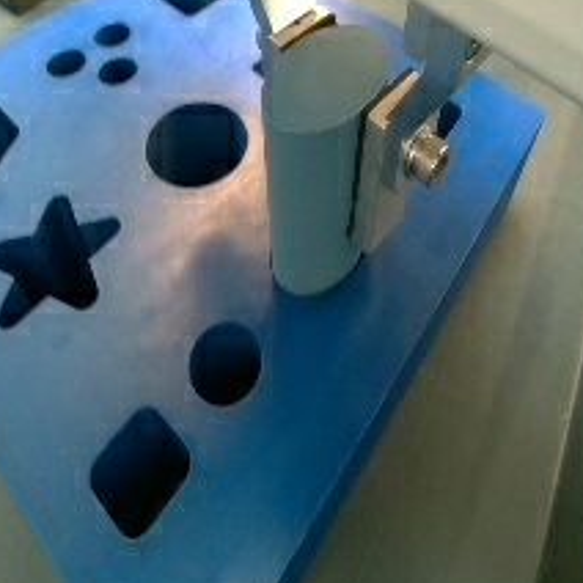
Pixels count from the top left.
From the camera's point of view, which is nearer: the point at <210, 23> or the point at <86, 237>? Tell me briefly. Going with the point at <86, 237>.
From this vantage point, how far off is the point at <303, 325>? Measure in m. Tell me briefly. Close to 0.145m.
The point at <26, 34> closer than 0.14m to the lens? No.
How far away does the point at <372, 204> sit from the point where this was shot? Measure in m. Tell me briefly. Around 0.122m.
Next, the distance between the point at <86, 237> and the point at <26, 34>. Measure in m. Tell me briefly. About 0.114m, straight-line.
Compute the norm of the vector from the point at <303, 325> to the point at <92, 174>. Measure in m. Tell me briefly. The distance is about 0.101m.
